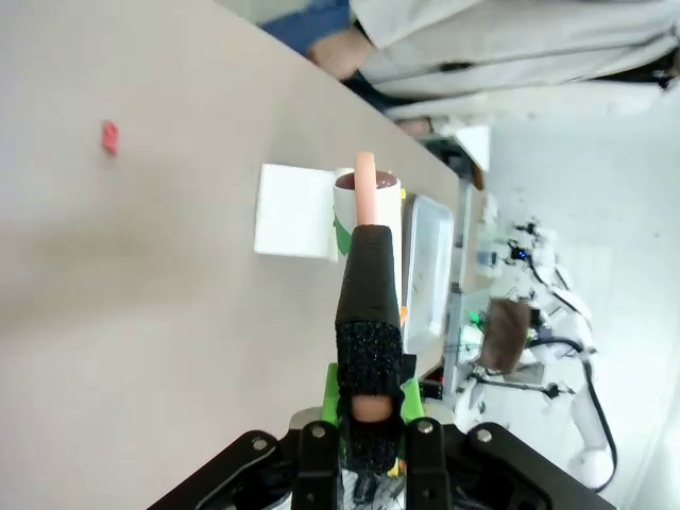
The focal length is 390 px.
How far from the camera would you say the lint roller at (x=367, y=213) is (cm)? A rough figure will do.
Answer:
Approximately 19cm
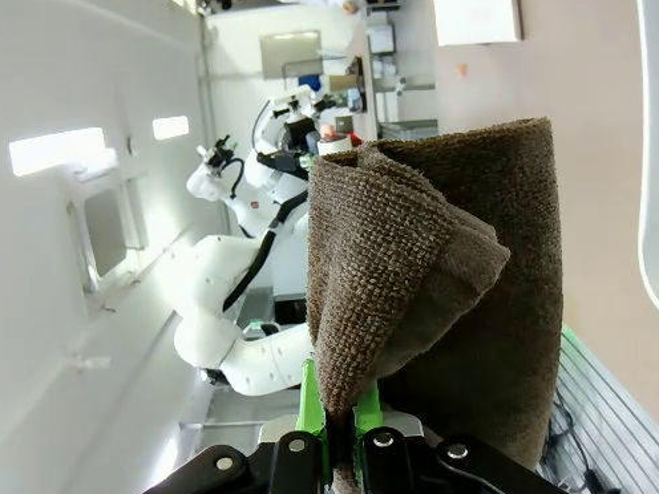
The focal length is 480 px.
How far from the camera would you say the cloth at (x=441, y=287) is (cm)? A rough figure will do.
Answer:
Approximately 11cm
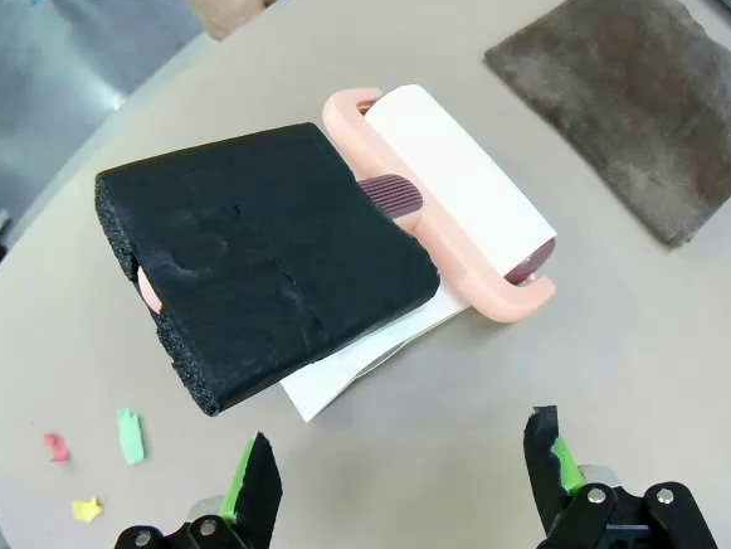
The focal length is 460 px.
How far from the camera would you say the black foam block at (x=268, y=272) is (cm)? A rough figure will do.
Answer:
Approximately 12cm
